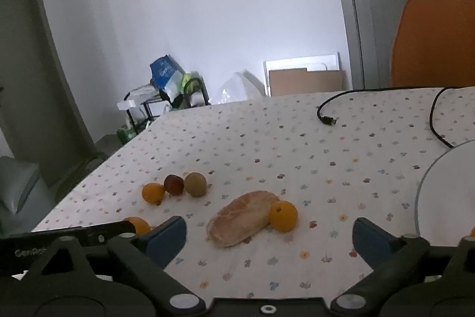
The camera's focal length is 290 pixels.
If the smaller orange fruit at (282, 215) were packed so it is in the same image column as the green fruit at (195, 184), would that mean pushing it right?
no
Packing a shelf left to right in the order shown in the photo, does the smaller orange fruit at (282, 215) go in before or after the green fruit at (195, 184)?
after
